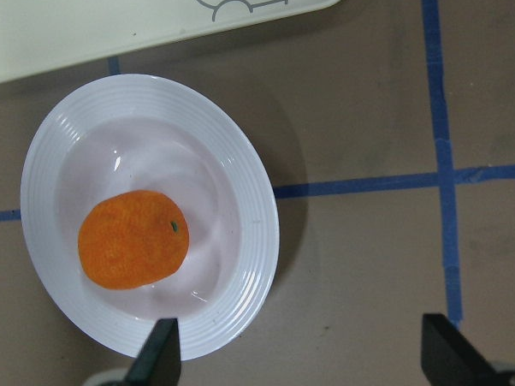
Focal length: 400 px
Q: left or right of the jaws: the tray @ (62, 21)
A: From what I can see, left.
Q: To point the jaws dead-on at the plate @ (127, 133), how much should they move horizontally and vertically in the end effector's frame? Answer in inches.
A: Go 4.8 in to the left and 3.1 in up.
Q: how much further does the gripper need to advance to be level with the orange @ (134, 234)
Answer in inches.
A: About 4.3 in.
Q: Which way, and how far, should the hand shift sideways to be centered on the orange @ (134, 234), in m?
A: Should be 0.102 m to the left.
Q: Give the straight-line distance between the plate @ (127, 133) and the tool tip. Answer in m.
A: 0.213 m.
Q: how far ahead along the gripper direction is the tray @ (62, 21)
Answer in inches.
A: Roughly 7.4 in.
